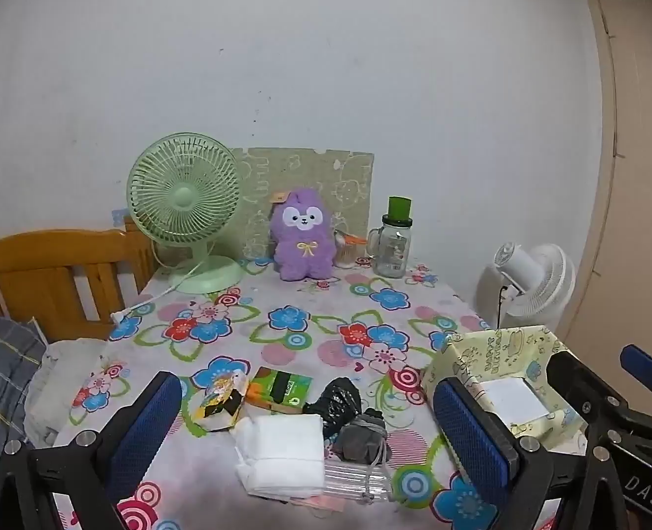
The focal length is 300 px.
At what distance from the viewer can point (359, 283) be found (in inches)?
27.12

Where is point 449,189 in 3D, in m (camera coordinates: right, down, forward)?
(0.364, -0.225, 0.828)

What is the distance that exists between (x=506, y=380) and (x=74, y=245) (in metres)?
1.018

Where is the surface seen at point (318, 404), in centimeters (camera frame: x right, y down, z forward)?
(-0.8, 15.9, 32.3)

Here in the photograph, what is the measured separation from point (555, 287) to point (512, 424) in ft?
1.932

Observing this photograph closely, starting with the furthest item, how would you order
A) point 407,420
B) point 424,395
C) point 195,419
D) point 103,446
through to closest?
point 424,395 > point 407,420 > point 195,419 > point 103,446

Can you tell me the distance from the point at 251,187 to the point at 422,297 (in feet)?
1.581

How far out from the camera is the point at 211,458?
0.264 m

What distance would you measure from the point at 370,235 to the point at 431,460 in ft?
2.035

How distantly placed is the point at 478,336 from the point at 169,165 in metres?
0.545

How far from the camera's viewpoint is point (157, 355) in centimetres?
40.7

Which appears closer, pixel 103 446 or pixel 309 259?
pixel 103 446

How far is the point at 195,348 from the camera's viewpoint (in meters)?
0.436

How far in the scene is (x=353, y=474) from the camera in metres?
0.247

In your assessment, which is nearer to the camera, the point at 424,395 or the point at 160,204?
the point at 424,395

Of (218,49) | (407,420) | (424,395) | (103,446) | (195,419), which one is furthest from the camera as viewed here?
(218,49)

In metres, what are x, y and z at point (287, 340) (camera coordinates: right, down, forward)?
(-0.062, 0.122, 0.479)

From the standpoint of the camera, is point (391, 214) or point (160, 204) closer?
point (160, 204)

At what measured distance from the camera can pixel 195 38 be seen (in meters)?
0.540

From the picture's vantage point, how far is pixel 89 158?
0.583 metres

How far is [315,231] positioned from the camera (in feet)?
2.243

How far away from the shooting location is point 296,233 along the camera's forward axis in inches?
26.51

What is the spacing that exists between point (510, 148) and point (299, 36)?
716 millimetres
